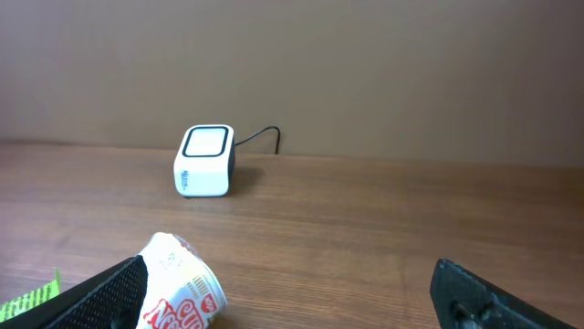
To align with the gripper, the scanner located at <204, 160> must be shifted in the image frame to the right.
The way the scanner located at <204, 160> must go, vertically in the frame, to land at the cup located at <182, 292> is down.
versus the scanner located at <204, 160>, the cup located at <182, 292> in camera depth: closer
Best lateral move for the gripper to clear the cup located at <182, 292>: right.
